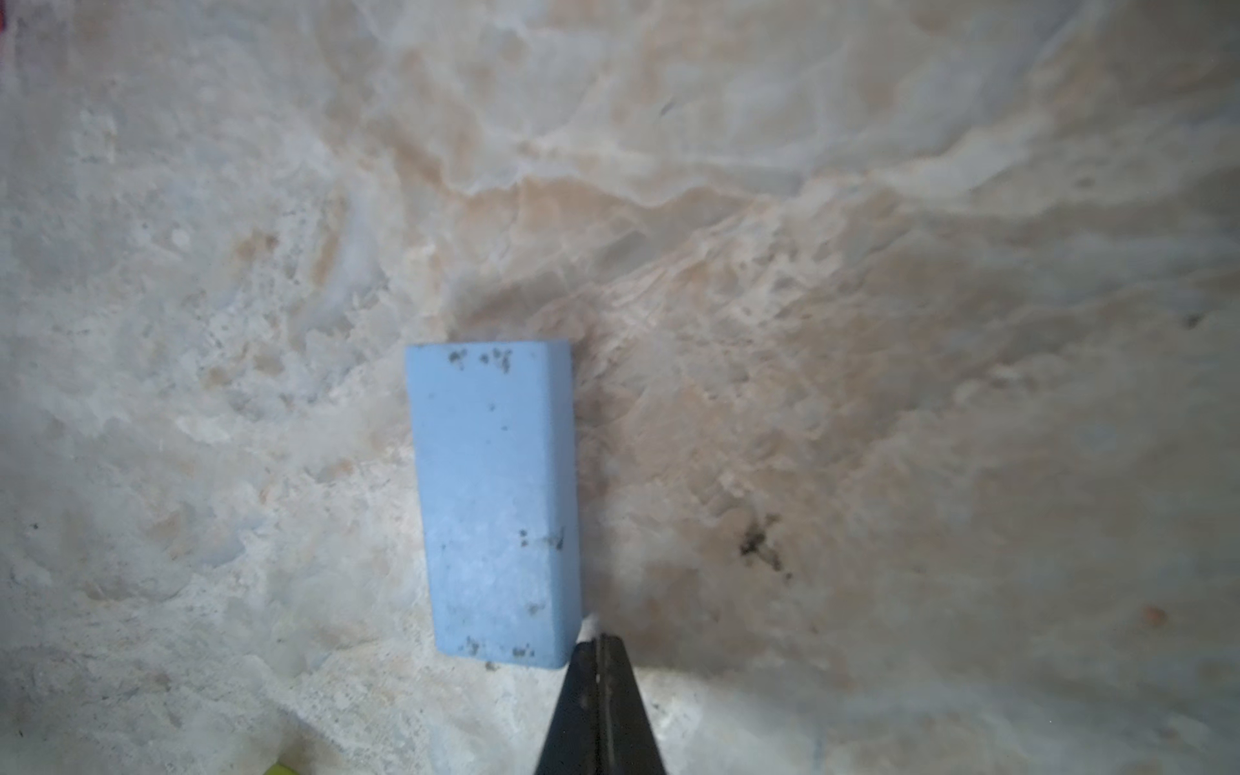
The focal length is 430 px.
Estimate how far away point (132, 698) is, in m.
0.145
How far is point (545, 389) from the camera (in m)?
0.076
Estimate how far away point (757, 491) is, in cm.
8.6
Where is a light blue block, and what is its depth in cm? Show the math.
Position in the image: (488, 391)
Edge pixels: (487, 342), (501, 661)
Size in the image = √((501 − 487)² + (661 − 342)²) = 319 px
Actual size ≈ 6.0 cm
Distance from the camera = focal length × actual size ÷ size in the image = 430 × 6.0 ÷ 319 = 8.1 cm
